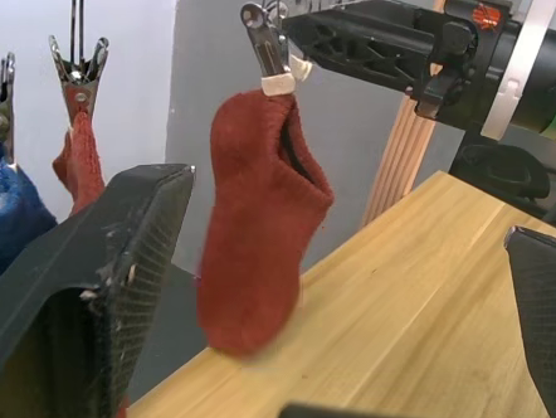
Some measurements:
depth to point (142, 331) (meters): 0.08
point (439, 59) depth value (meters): 0.21
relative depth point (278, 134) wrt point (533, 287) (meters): 0.17
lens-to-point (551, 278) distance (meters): 0.08
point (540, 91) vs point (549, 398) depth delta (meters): 0.12
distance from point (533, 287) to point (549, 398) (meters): 0.02
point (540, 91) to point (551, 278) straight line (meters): 0.15
